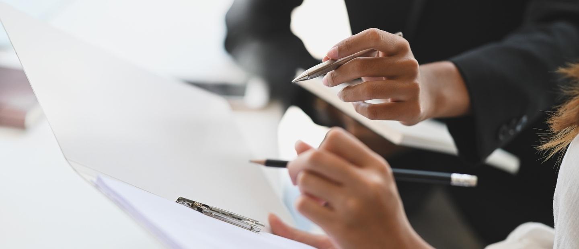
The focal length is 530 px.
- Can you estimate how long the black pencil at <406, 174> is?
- about 19.0 centimeters
